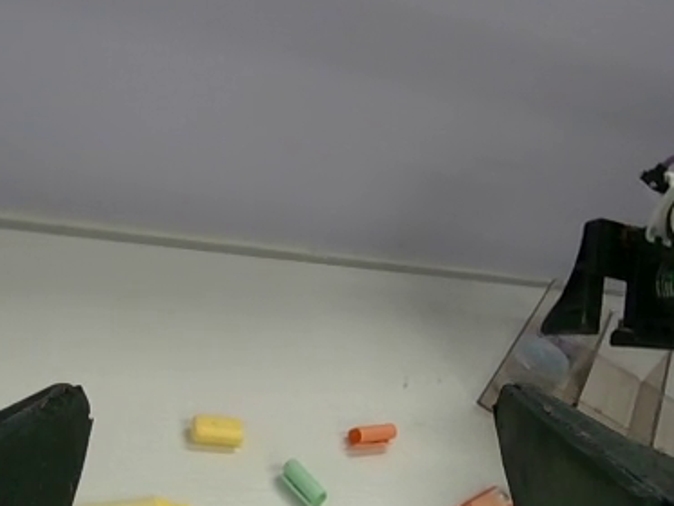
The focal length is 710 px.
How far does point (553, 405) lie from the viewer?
0.123 meters

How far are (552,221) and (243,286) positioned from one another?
1.457ft

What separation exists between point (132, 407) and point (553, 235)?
2.075 ft

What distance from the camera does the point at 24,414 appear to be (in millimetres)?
119

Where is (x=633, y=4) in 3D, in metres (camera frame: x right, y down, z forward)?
(0.318, -0.265, 0.790)

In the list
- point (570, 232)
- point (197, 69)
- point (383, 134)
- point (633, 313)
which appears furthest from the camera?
point (570, 232)

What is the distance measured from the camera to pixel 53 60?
658 millimetres

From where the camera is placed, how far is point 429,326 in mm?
798

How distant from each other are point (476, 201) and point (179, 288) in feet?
1.298

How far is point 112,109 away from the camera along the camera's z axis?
0.699m

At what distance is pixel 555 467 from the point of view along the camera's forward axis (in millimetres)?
115

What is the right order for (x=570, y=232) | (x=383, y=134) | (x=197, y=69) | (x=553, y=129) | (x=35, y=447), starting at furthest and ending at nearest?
(x=570, y=232) → (x=553, y=129) → (x=383, y=134) → (x=197, y=69) → (x=35, y=447)

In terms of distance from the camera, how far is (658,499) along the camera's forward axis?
0.268 feet

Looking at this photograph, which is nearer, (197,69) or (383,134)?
(197,69)

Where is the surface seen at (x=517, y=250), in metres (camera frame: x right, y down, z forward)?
(0.244, -0.002, 0.969)

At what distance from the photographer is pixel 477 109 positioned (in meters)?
0.817

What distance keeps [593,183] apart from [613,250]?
0.352 m

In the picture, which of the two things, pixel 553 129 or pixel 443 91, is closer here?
pixel 443 91

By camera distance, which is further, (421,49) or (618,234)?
(421,49)

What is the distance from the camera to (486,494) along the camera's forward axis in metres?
0.596

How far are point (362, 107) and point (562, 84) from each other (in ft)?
0.777

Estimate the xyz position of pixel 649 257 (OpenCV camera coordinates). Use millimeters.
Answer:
(259, 4, 593)

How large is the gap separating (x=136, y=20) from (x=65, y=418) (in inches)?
23.23
